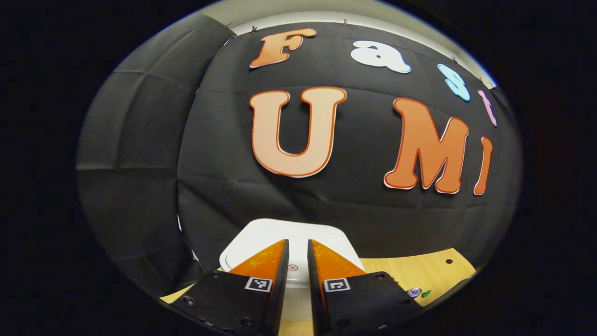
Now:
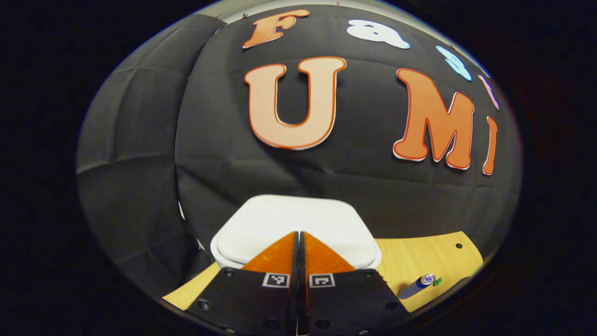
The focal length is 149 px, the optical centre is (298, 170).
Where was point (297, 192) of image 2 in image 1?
[293, 216]
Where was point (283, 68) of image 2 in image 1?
[287, 96]
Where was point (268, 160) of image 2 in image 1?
[268, 185]
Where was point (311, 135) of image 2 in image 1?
[309, 165]
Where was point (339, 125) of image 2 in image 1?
[336, 155]
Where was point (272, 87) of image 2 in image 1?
[275, 115]
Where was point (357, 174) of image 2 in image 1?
[349, 201]
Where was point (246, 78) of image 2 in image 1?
[251, 102]
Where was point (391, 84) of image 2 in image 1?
[387, 115]
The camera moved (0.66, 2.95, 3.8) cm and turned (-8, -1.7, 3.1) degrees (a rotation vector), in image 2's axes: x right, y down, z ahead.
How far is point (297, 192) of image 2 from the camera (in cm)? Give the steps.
In image 1: (293, 216)
Lens distortion: too large to triangulate
Depth: about 53.8 cm
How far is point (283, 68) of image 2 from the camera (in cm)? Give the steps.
In image 1: (287, 96)
Lens distortion: too large to triangulate
Depth: about 38.0 cm
